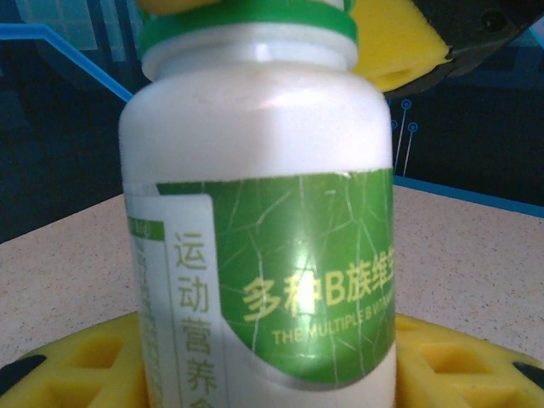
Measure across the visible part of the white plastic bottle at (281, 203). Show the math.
Real size ≈ 4.5 cm
Edge pixels: (127, 206), (391, 202)
Apparent size = √((391 − 127)² + (206 − 202)²) = 264 px
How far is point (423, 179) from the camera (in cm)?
62.0
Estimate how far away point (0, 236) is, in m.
0.441
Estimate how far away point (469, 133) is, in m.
0.545
